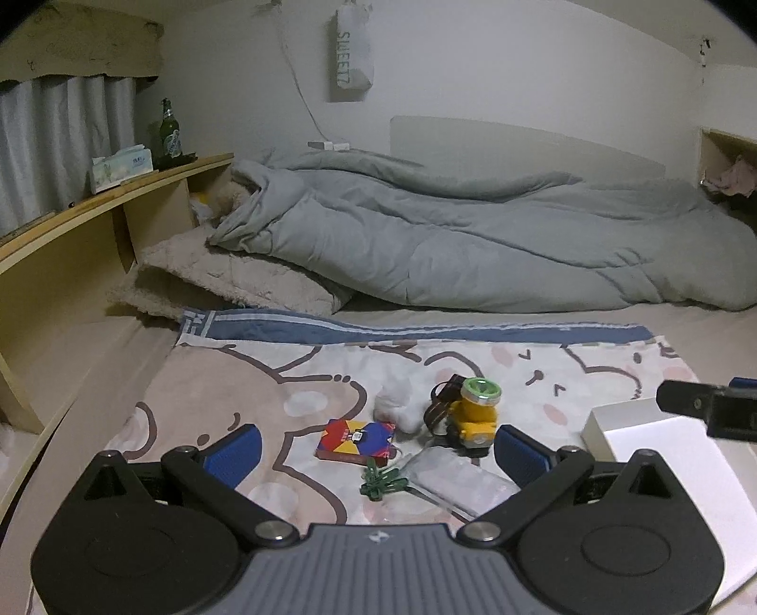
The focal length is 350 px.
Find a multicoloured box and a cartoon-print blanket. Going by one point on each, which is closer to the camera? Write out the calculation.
Multicoloured box: pixel (345, 441), depth: about 43.6 cm
Cartoon-print blanket: pixel (211, 387), depth: about 50.4 cm
Comparison: 43.6 < 50.4
Closer to the camera: multicoloured box
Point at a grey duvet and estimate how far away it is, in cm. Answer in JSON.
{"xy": [550, 242], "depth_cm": 73.9}
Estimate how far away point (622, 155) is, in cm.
98.2
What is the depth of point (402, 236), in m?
0.742
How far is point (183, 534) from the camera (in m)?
0.053
